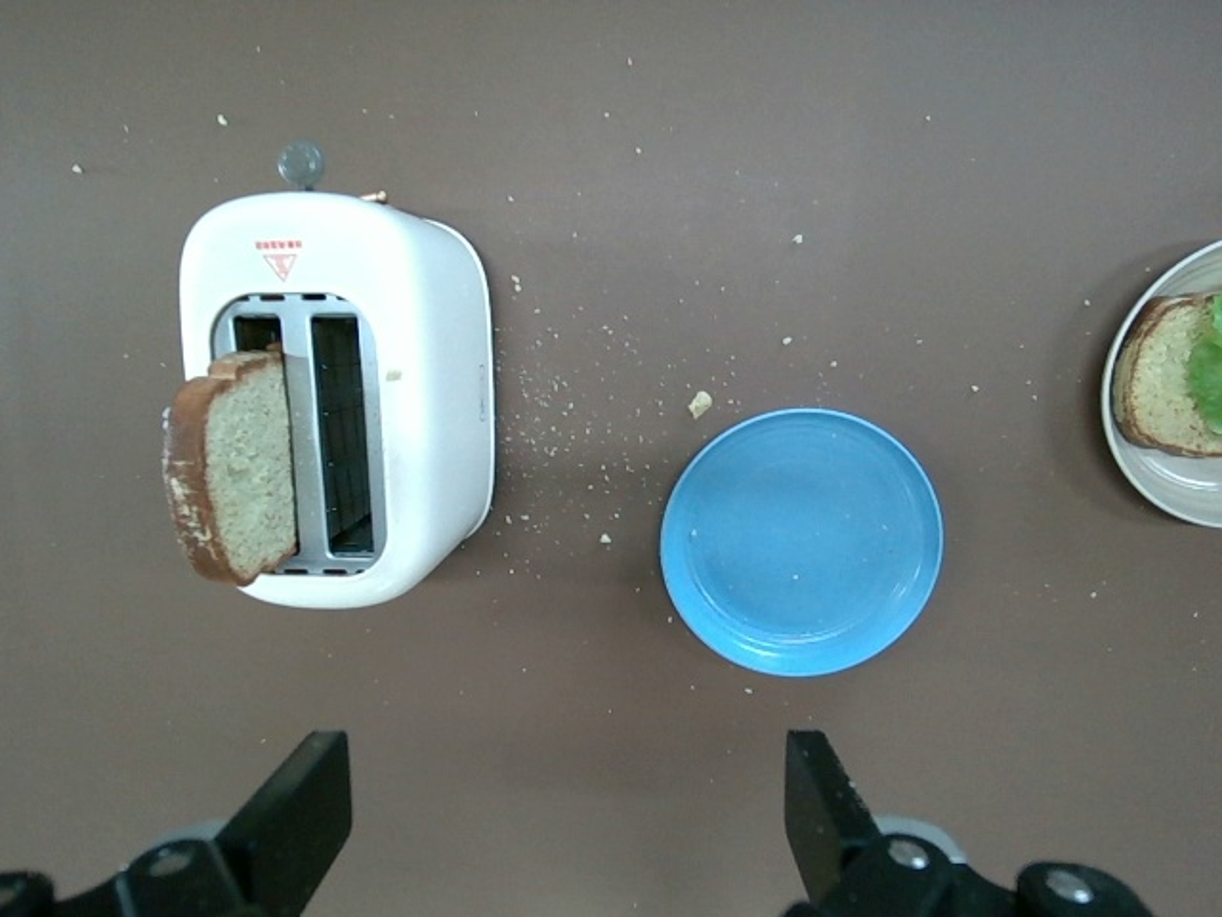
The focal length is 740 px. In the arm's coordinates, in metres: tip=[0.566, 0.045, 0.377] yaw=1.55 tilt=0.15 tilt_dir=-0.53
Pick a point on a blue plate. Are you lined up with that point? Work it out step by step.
Blue plate: at (804, 520)
Spot straight below the gripper: (642, 437)
Error right in the picture ≈ 0.118 m
Error up in the picture ≈ -0.062 m
Picture right, in the arm's axes = (cos(yaw), sin(yaw)) = (cos(1.55), sin(1.55)) = (0.021, 1.000)
Picture up, in the arm's axes = (-sin(yaw), cos(yaw)) = (-1.000, 0.021)
Move = error right × picture right + error up × picture up = 0.118 × (0.021, 1.000) + (-0.062) × (-1.000, 0.021) = (0.064, 0.117) m
Target = tip + move = (0.566, 0.045) + (0.064, 0.117) = (0.630, 0.162) m
Distance to move = √(0.064² + 0.117²) = 0.133 m
Lined up (within 0.02 m)? 0.133 ≥ 0.02, so no
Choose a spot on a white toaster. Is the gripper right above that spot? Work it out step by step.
White toaster: at (371, 295)
Spot straight below the gripper: (642, 437)
Error right in the picture ≈ -0.128 m
Error up in the picture ≈ 0.101 m
Picture right, in the arm's axes = (cos(yaw), sin(yaw)) = (cos(1.55), sin(1.55)) = (0.021, 1.000)
Picture up, in the arm's axes = (-sin(yaw), cos(yaw)) = (-1.000, 0.021)
Move = error right × picture right + error up × picture up = -0.128 × (0.021, 1.000) + 0.101 × (-1.000, 0.021) = (-0.104, -0.126) m
Target = tip + move = (0.566, 0.045) + (-0.104, -0.126) = (0.462, -0.081) m
Distance to move = √((-0.104)² + (-0.126)²) = 0.163 m
Lined up (within 0.02 m)? 0.163 ≥ 0.02, so no
